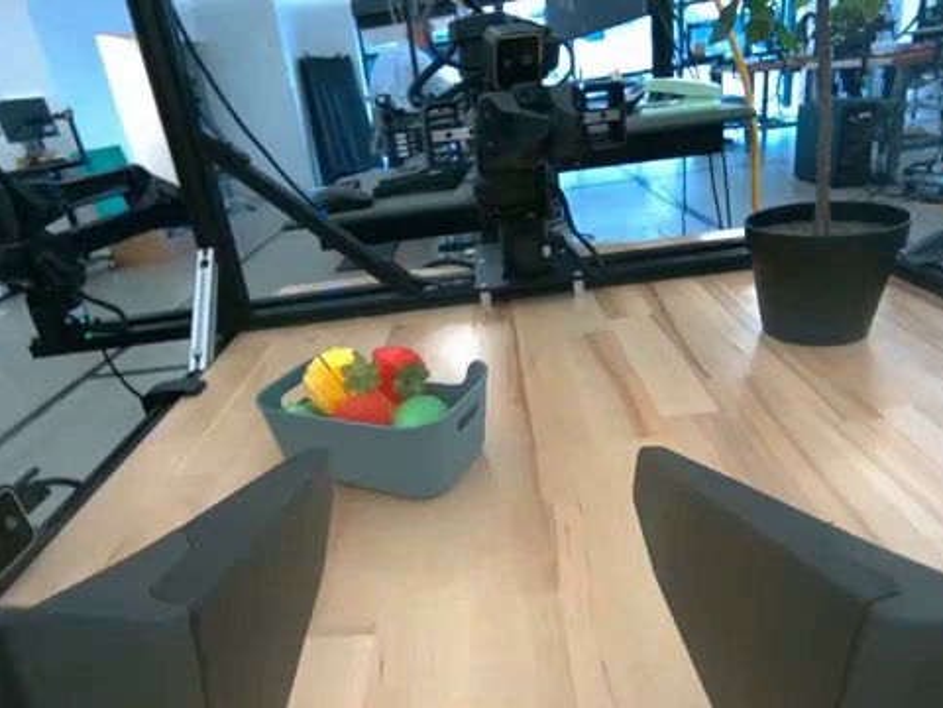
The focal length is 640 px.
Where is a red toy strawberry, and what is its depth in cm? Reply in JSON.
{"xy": [405, 374], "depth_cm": 43.7}
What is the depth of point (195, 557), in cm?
6.6
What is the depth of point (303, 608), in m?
0.088
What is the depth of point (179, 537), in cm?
7.1
